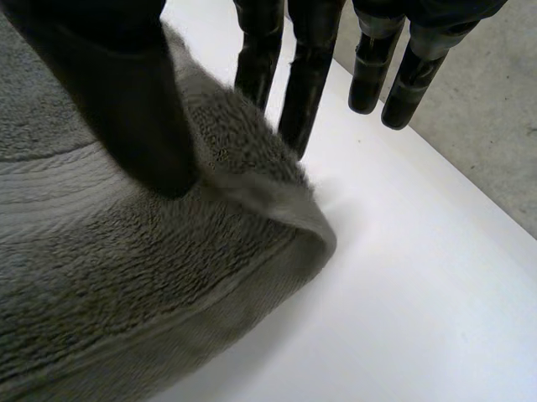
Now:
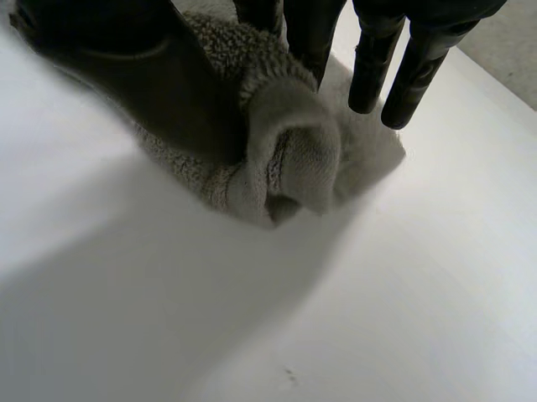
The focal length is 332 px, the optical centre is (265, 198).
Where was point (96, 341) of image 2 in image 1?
out of view
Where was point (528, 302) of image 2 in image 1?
out of view
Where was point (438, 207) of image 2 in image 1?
[349, 376]
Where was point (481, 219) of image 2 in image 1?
[398, 387]
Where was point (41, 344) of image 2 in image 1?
out of view
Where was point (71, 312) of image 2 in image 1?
out of view
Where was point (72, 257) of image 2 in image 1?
out of view
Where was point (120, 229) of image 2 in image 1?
out of view
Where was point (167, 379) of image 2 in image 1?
out of view
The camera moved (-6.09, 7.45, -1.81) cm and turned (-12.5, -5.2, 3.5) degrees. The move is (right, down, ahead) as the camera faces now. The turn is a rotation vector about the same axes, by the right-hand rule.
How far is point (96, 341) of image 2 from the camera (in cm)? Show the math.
Same point in image 1: out of view, so can't triangulate
Depth ≈ 17.8 cm
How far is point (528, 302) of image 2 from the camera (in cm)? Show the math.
Same point in image 1: out of view, so can't triangulate
Depth ≈ 29.6 cm
